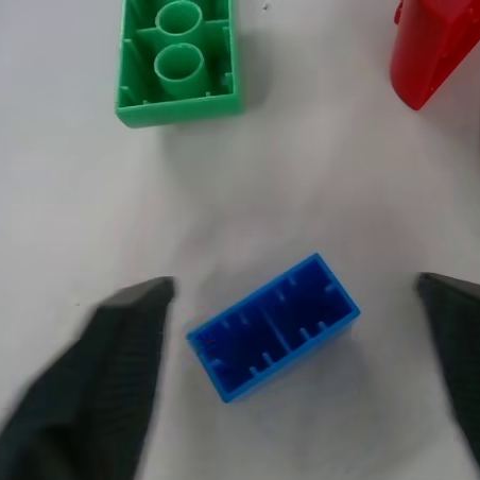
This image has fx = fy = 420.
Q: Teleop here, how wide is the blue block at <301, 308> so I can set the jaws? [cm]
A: 1.7
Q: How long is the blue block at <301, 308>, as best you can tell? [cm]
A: 3.4
